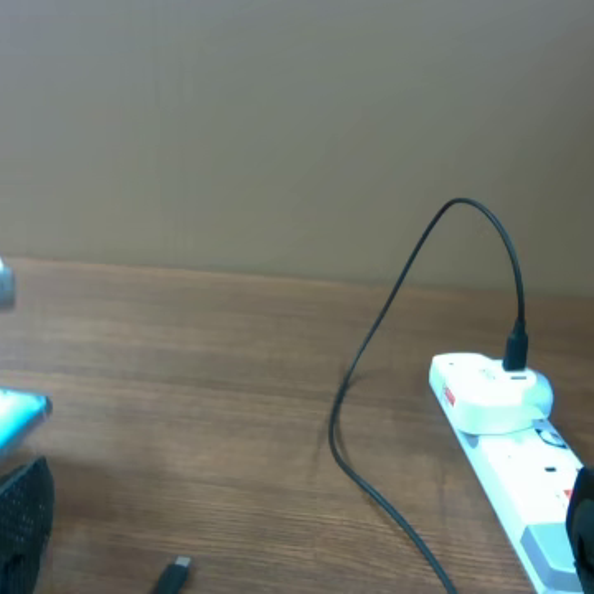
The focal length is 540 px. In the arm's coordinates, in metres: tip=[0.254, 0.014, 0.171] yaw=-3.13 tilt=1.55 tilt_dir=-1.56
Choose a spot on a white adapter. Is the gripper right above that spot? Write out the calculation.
White adapter: at (494, 401)
Going straight down, the gripper lands: below the image
Gap right in the image ≈ 0.126 m
Gap up in the image ≈ 0.220 m
Image right, in the arm's axes = (cos(yaw), sin(yaw)) = (cos(-3.13), sin(-3.13)) = (-1.000, -0.012)
Image up, in the arm's axes = (-sin(yaw), cos(yaw)) = (0.012, -1.000)
Move = gap right · image right + gap up · image up = 0.126 · (-1.000, -0.012) + 0.220 · (0.012, -1.000) = (-0.123, -0.222) m
Goal = tip + move = (0.254, 0.014) + (-0.123, -0.222) = (0.131, -0.208) m
Distance to move = √((-0.123)² + (-0.222)²) = 0.254 m
Lined up (within 0.02 m)? 0.254 ≥ 0.02, so no
